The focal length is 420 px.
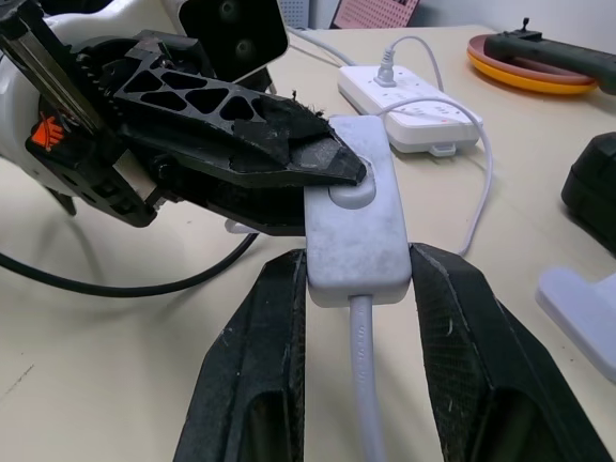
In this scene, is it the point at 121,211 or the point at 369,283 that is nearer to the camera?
the point at 369,283

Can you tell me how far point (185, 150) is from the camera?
11.1 centimetres

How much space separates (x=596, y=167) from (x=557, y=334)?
138 millimetres

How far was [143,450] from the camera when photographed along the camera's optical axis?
0.181 meters

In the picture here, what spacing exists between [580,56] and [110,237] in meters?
0.598

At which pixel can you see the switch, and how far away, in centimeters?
(356, 234), 9.8 centimeters

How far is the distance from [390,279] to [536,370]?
0.037 m

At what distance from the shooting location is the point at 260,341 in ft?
0.221

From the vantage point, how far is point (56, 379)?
0.666ft

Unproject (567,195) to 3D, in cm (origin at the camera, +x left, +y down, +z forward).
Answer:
(-20.9, -2.9, 33.3)

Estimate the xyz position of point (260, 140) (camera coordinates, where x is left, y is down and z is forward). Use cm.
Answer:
(1.2, -2.3, 10.6)

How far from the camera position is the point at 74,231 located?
278 mm

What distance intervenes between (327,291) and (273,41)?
0.384ft

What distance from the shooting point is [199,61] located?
13.1 centimetres

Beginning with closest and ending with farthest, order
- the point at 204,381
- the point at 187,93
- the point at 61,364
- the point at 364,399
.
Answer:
the point at 204,381, the point at 364,399, the point at 187,93, the point at 61,364

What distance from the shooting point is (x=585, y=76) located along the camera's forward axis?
534mm

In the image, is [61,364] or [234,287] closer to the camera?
[61,364]

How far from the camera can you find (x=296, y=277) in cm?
8.3
